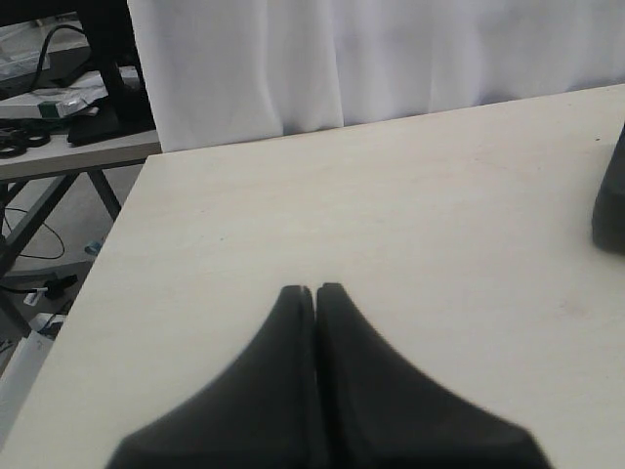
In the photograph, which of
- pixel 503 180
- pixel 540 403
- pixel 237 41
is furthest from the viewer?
pixel 237 41

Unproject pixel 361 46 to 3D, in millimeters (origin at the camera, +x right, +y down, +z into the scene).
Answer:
(67, -217, 629)

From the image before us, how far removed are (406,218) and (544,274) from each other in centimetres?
13.4

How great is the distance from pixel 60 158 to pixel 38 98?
16.2cm

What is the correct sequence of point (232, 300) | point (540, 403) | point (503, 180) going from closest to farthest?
point (540, 403)
point (232, 300)
point (503, 180)

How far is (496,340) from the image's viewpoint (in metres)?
0.337

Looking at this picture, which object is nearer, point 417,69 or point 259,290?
point 259,290

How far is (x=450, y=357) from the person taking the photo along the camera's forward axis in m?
0.330

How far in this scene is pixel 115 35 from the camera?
2.357 feet

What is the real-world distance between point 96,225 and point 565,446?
171.1 cm

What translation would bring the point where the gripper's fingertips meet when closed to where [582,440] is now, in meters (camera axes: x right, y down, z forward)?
(0.151, 0.096, 0.152)

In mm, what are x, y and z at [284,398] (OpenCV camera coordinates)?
(-4, 26, 67)

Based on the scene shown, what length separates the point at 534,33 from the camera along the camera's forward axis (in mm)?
641

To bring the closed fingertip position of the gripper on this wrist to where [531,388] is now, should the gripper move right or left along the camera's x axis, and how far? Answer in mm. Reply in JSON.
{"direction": "right", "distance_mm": 136}

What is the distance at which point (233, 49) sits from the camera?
0.611 m

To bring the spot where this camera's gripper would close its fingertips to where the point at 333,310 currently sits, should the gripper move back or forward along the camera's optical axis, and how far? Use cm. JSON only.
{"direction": "back", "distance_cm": 2.1}

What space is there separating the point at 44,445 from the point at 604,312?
390mm

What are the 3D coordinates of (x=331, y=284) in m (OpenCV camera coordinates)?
(0.017, 0.061, 0.403)

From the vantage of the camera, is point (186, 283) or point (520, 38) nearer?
point (186, 283)

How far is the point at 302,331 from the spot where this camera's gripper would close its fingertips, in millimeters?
31

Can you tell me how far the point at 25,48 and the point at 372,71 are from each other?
84.8cm

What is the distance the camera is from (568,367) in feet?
1.022

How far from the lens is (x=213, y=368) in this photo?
1.135ft

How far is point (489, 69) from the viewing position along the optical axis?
0.664 meters

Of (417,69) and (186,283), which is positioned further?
(417,69)

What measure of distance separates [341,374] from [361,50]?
1.998 feet

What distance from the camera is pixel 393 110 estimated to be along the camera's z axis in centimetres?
68.1
